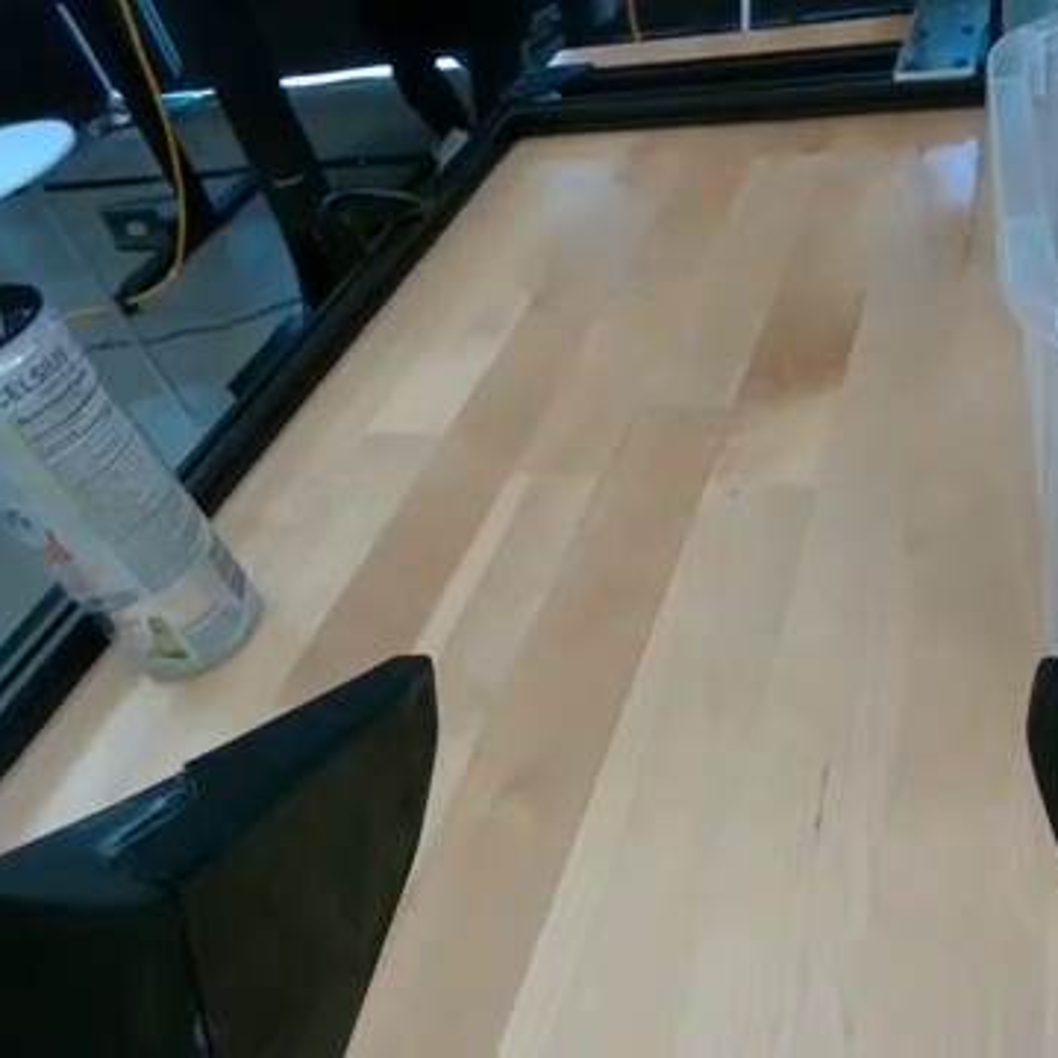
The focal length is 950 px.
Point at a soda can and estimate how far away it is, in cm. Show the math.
Location: (66, 468)
Edge pixels: (17, 535), (134, 427)
Size in the image = √((134 − 17)² + (535 − 427)²) = 159 px
Actual size ≈ 5.4 cm
Distance from the camera = focal length × actual size / size in the image = 950 × 5.4 / 159 = 32.3 cm
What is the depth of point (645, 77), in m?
0.72
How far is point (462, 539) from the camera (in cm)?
42.0
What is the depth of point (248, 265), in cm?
270.6
